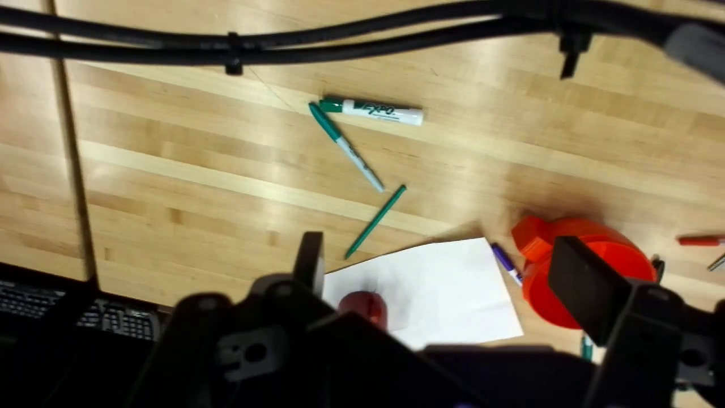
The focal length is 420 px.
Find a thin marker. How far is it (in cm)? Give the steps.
Location: (328, 126)
Endpoints: (309, 103), (381, 191)
Apparent span = √((381 − 309)² + (191 − 103)²) = 114 px
True span ≈ 14.2 cm
Distance from the camera = focal length × true span ÷ apparent span = 420 × 14.2 ÷ 114 = 52.3 cm
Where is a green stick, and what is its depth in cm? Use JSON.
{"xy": [401, 188], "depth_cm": 53.4}
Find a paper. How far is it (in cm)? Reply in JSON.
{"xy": [436, 281], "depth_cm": 61.2}
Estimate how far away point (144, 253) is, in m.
0.637
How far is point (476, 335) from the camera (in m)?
0.660
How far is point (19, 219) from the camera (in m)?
0.623
